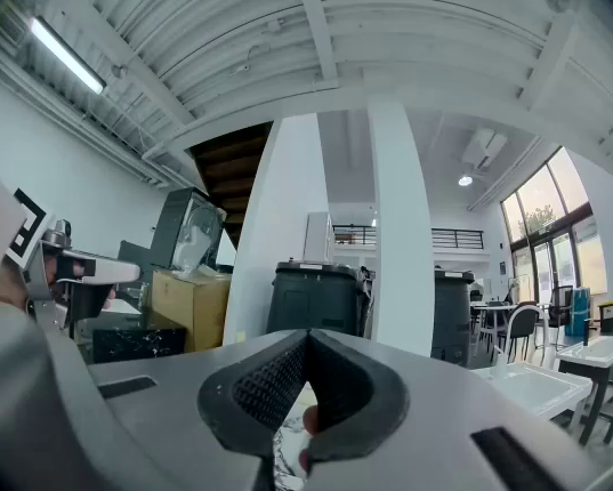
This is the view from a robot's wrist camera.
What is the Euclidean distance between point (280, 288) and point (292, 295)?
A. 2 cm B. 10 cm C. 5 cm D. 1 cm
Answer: B.
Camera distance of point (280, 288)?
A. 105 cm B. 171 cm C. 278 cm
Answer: A.
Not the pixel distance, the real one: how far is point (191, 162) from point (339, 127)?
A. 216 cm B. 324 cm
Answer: B.
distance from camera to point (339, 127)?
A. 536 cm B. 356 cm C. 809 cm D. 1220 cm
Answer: B.
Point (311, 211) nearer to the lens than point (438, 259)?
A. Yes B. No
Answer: A.
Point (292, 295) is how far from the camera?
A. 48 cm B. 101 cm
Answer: B.
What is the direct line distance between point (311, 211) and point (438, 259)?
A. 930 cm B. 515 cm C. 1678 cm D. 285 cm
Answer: B.
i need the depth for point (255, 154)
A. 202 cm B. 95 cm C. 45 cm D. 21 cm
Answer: A.
